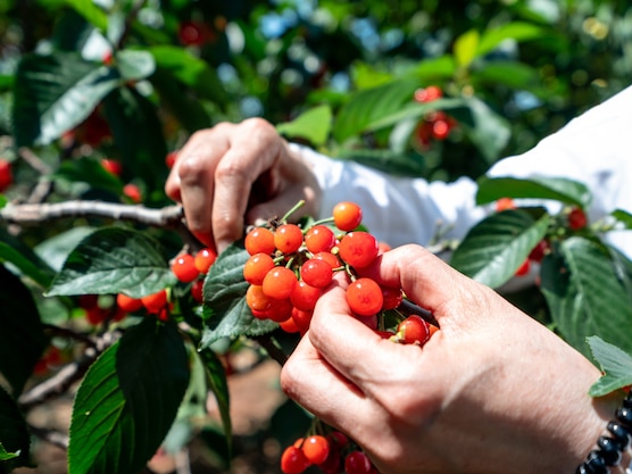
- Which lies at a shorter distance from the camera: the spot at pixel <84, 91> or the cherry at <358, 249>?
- The cherry at <358, 249>
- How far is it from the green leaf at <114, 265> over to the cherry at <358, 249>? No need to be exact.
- 0.18 metres
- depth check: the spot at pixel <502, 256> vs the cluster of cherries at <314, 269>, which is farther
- The spot at pixel <502, 256>
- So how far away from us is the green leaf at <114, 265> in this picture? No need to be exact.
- 0.58 metres
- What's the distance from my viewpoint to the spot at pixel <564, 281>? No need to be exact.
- 0.63 metres
